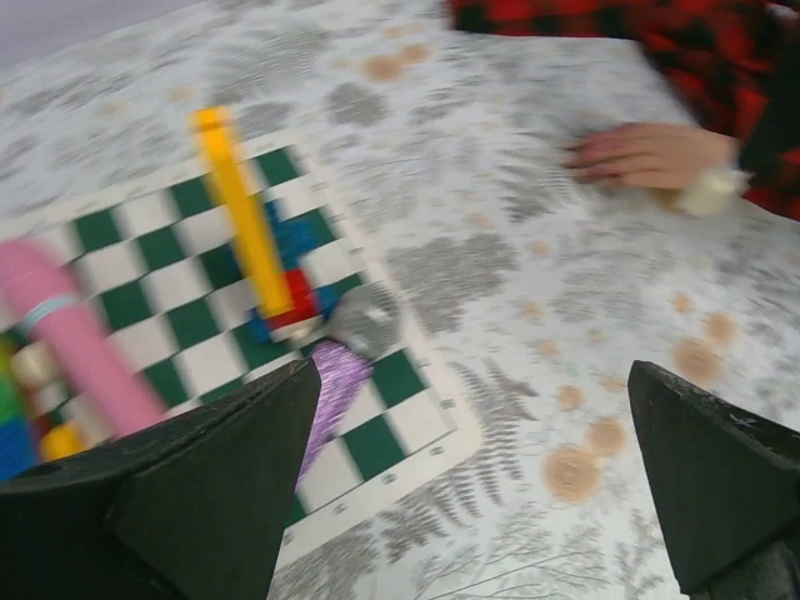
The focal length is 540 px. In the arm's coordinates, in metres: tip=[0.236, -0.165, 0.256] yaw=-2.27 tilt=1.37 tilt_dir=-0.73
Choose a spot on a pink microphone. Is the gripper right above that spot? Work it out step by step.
Pink microphone: at (30, 278)
Spot straight below the gripper: (424, 503)
Error right in the picture ~ -0.272 m
Error up in the picture ~ 0.129 m
Picture right, in the arm's axes = (cos(yaw), sin(yaw)) = (cos(-2.27), sin(-2.27)) = (-0.644, -0.765)
Picture up, in the arm's axes = (-sin(yaw), cos(yaw)) = (0.765, -0.644)
Move = error right * picture right + error up * picture up = -0.272 * (-0.644, -0.765) + 0.129 * (0.765, -0.644) = (0.274, 0.125) m
Target = tip + move = (0.236, -0.165) + (0.274, 0.125) = (0.510, -0.040) m
Length of the move = sqrt(0.274**2 + 0.125**2) = 0.301 m
Lined up (within 0.02 m)? 0.301 >= 0.02, so no
